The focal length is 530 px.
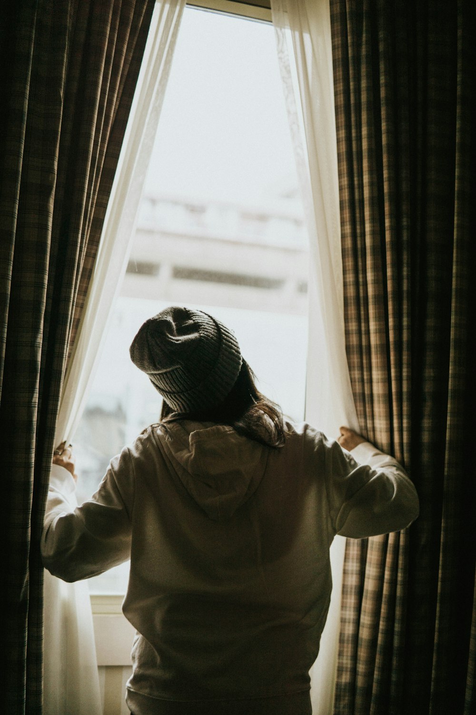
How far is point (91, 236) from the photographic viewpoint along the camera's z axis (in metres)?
1.35

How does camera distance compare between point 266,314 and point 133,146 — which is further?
point 266,314

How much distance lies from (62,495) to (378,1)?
163cm

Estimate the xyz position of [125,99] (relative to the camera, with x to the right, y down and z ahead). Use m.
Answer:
(-0.30, -0.68, 1.39)

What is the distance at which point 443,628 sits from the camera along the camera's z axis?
1.48 meters

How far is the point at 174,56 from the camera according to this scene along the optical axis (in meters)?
1.65

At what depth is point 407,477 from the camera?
1.31m

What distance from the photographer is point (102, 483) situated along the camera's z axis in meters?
1.10

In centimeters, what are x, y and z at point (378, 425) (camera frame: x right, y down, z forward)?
(40, 19, 149)

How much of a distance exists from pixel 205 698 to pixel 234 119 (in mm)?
1604

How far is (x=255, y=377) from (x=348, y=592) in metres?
0.71

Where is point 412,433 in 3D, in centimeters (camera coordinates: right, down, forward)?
(50, 22, 151)

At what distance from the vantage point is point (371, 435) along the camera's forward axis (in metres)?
1.51

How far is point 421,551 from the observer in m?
1.49

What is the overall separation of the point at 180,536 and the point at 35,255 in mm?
710

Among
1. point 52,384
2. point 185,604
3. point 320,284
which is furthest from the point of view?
point 320,284

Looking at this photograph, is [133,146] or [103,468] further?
[103,468]

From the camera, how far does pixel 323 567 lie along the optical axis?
113 centimetres

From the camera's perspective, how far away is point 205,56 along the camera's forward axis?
169 cm

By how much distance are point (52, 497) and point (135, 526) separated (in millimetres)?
290

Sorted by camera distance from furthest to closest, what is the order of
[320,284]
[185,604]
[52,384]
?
1. [320,284]
2. [52,384]
3. [185,604]

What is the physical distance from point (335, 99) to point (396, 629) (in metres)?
1.51

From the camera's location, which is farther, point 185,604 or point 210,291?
point 210,291
